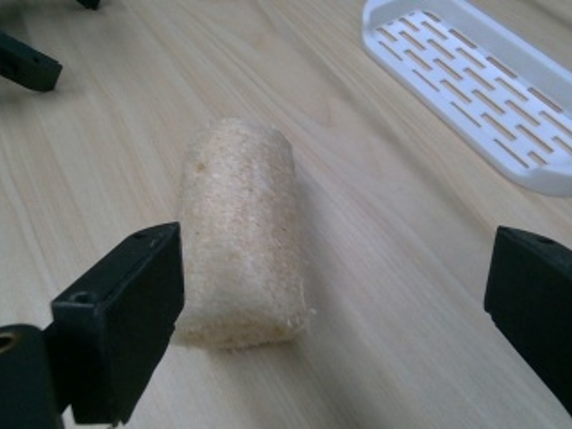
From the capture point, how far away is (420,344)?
15.0 centimetres

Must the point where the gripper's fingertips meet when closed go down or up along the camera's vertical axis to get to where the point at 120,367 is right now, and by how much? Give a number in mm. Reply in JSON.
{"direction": "down", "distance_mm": 20}

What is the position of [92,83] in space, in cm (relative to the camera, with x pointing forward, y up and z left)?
(23.8, 8.0, 11.8)

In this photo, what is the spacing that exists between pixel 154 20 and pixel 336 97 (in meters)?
0.143

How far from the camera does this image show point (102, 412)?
66 millimetres

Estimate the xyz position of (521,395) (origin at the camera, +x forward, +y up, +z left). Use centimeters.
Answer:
(13.9, -6.7, -8.6)

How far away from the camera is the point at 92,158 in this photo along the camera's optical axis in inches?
8.16

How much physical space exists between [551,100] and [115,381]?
24.3 cm

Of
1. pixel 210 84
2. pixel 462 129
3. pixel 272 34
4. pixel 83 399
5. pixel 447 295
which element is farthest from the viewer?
pixel 272 34

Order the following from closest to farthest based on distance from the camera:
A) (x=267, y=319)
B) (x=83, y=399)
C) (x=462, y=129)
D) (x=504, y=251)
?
(x=83, y=399), (x=504, y=251), (x=267, y=319), (x=462, y=129)

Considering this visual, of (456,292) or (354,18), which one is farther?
(354,18)

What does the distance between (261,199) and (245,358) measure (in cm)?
6.4

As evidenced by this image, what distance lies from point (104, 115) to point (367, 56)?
159mm

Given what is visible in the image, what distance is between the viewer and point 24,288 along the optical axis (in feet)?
0.563

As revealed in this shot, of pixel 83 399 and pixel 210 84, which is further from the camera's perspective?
pixel 210 84

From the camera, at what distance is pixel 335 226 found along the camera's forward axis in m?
0.179

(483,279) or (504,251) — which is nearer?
(504,251)

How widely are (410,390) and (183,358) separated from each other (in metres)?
0.087

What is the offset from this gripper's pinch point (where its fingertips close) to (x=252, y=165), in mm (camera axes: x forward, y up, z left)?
(29, 24, 24)

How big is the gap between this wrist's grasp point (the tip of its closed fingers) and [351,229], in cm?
6.8

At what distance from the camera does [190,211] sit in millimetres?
136

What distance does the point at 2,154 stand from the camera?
0.213 meters

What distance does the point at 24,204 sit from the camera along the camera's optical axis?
0.639 ft

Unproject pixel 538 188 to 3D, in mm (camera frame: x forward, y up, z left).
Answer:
(180, 12, -120)

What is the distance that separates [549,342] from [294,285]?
2.81 inches

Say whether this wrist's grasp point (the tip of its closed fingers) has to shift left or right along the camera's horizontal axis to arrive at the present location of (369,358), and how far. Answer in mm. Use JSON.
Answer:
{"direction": "right", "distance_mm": 20}

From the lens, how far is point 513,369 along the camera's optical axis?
0.472 feet
